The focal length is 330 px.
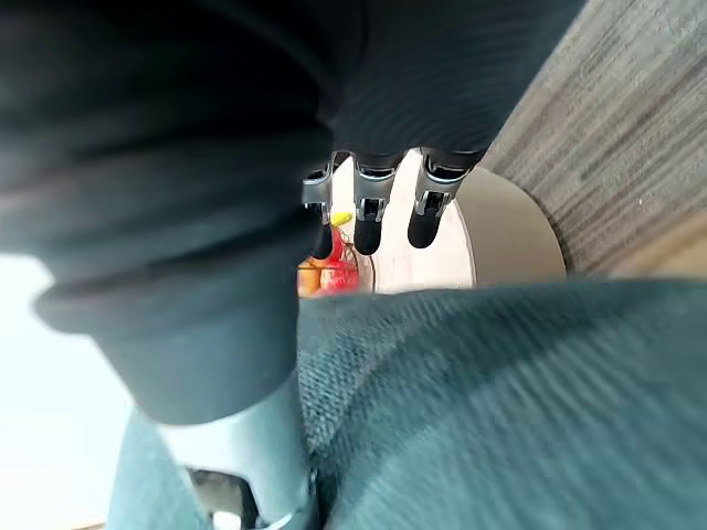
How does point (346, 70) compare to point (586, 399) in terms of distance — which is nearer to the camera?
point (346, 70)

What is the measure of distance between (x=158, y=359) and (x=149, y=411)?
18 millimetres

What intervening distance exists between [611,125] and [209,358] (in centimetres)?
64.5

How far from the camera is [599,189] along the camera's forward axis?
50.7cm

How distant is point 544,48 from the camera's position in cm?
6.9

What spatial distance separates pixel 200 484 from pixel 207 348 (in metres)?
0.04

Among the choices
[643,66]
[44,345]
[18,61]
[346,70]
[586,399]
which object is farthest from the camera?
[44,345]

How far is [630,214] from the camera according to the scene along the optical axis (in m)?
0.47

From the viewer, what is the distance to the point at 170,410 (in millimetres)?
71

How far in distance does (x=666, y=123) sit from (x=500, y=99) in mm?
550

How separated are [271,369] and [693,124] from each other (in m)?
0.60

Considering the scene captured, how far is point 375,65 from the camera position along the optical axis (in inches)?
2.68

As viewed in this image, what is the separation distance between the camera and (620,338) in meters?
0.09

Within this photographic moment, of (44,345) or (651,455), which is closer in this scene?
(651,455)

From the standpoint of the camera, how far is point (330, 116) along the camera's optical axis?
68mm

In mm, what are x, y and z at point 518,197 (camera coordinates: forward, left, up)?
(608, -315, 150)

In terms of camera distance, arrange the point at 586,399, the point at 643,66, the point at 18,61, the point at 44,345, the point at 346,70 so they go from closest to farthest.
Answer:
the point at 18,61 → the point at 346,70 → the point at 586,399 → the point at 643,66 → the point at 44,345

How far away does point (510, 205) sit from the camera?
581 millimetres

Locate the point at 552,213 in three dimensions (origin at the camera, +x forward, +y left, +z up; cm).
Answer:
(57.6, -35.8, 11.3)

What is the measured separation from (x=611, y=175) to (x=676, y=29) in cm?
19.3

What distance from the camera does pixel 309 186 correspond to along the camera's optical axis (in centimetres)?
13.7

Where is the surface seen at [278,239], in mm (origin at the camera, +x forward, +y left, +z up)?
(62, 12, 7)

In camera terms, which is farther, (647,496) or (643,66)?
(643,66)
